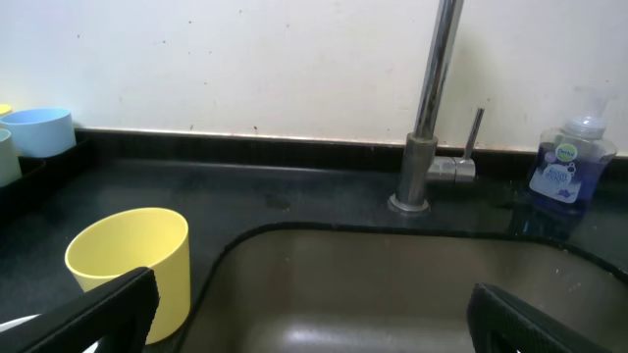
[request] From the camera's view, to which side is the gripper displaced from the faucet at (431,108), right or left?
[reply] left
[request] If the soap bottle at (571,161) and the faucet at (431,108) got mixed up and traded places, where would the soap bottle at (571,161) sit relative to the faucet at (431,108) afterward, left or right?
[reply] left
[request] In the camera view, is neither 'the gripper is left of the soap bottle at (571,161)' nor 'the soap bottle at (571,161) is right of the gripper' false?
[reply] yes
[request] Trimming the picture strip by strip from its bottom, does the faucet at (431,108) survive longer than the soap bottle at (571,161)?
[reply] yes
